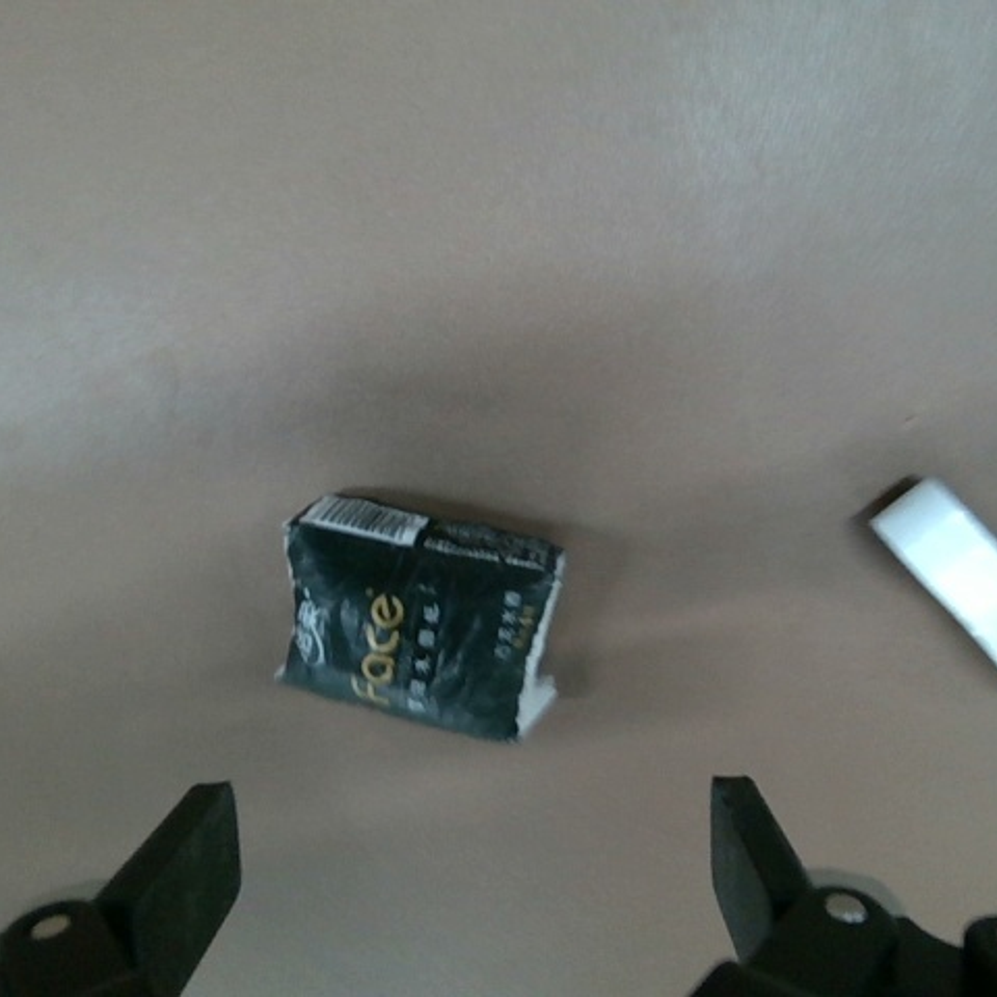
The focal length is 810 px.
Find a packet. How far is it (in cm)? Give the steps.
Location: (422, 617)
Edges: (292, 589), (546, 644)
Span in pixels = √((546 − 292)² + (644 − 589)²) = 260 px
Actual span ≈ 7.1 cm
Depth = focal length × actual span / span in pixels = 810 × 7.1 / 260 = 22.1 cm
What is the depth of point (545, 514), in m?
0.23
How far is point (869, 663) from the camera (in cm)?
22.8
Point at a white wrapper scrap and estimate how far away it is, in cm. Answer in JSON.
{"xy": [991, 590], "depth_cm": 19.7}
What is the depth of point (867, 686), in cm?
23.0
